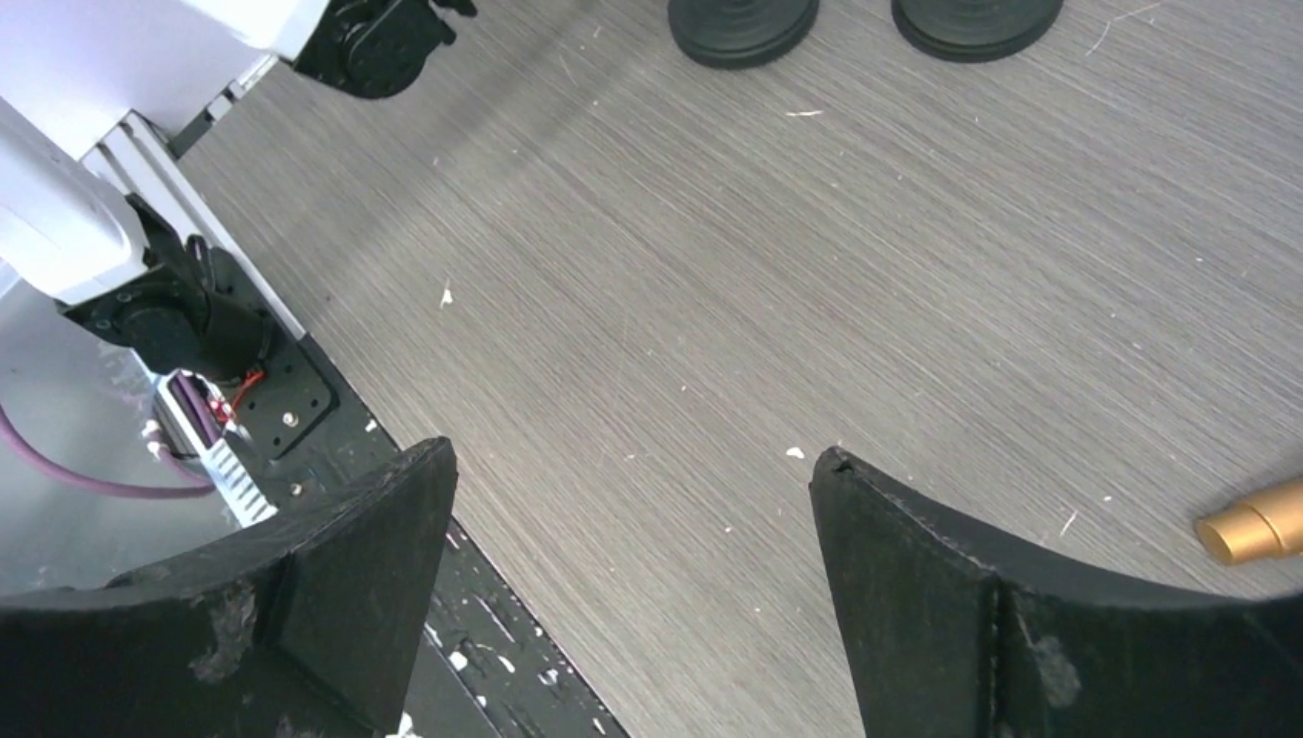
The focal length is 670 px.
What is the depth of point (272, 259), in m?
0.554
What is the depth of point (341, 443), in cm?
49.0
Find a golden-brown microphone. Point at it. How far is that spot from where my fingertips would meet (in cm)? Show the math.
Where the fingertips would meet: pixel (629, 458), depth ≈ 14.9 cm
Golden-brown microphone: pixel (1251, 528), depth ≈ 32.3 cm
Ahead = object depth - fingertip depth = 32.3 - 14.9 = 17.4 cm
Right of the fingertips ≈ 30.2 cm
Down from the fingertips ≈ 5.6 cm
Total distance = sqrt(ahead^2 + right^2 + down^2) = sqrt(17.4^2 + 30.2^2 + 5.6^2) = 35.3 cm
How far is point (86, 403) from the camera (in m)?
0.561
